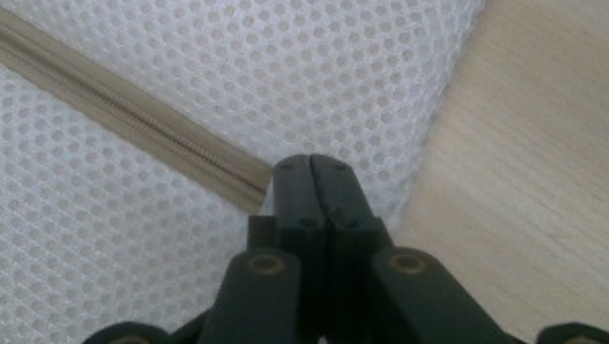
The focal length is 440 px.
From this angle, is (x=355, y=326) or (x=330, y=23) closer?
(x=355, y=326)

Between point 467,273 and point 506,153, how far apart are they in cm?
3.1

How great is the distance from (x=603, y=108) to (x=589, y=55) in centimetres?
1.4

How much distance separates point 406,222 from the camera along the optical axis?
0.11 m

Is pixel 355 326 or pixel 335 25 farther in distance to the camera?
pixel 335 25

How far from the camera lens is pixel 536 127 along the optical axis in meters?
0.12

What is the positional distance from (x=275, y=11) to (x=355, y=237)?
0.06m

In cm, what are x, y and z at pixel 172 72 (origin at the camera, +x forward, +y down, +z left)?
(10.2, -2.3, 3.1)

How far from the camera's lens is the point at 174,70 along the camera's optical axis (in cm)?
10.2

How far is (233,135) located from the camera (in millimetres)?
99

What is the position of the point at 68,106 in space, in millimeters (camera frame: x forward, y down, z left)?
(102, -16, 57)

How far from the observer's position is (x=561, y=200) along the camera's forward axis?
113 millimetres

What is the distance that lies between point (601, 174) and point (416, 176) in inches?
1.77

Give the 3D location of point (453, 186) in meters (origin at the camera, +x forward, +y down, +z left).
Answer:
(0.114, 0.004, -0.037)

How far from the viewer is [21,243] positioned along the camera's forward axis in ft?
0.31

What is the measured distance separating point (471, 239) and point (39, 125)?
0.11 m

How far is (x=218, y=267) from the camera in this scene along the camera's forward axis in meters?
0.10

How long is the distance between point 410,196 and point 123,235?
6.9 centimetres

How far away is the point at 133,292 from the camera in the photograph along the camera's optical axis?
0.10 m

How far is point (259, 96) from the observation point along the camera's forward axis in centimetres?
10.0

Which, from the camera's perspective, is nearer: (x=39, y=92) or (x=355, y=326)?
(x=355, y=326)
